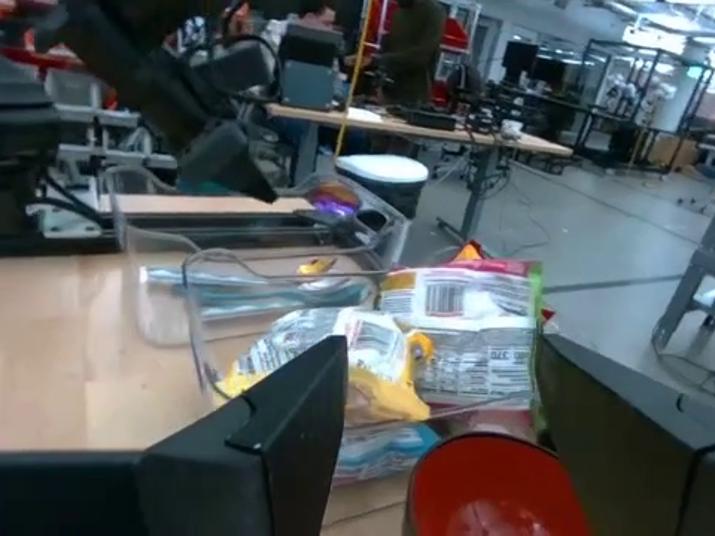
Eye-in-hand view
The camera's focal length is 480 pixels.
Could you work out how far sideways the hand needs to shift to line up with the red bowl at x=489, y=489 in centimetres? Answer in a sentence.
Seen from the wrist camera, the red bowl is offset from the fingertips by 4.4 cm to the right.

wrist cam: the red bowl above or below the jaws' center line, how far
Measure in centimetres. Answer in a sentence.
Measured in the wrist cam image, the red bowl's vertical distance from the end effector's aim line is 16.0 cm down.

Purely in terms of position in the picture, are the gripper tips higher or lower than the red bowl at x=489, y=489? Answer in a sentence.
The gripper tips are higher in the picture.

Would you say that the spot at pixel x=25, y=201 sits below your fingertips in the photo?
No.

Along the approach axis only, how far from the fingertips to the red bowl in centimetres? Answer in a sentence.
Moving straight along its axis, the tool tip reaches the level of the red bowl after 11.9 cm.

